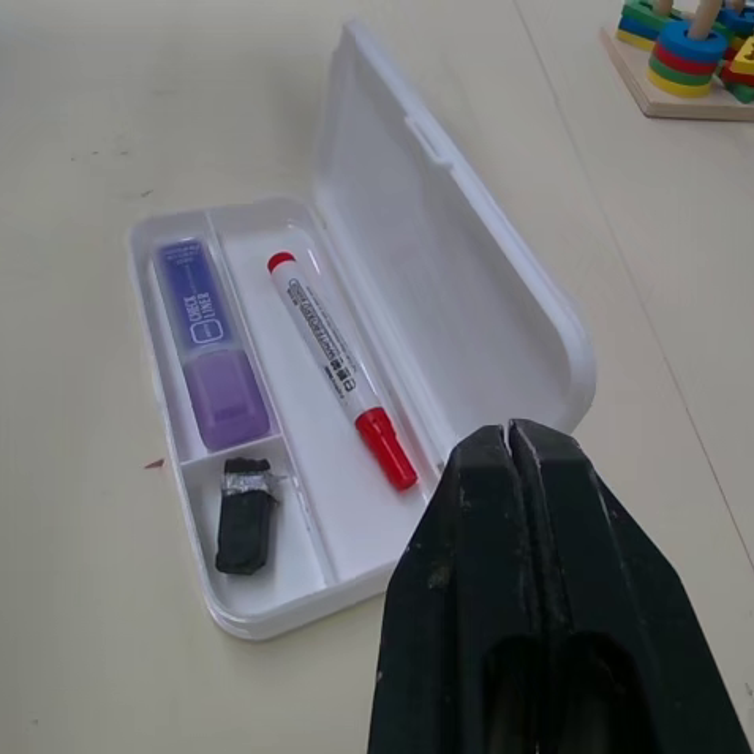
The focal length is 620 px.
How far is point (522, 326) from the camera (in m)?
0.19
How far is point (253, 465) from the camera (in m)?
0.23
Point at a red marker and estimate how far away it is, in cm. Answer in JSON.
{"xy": [346, 375], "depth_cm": 26.6}
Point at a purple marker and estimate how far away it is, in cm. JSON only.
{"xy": [226, 399], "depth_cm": 24.8}
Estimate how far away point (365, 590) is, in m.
0.22
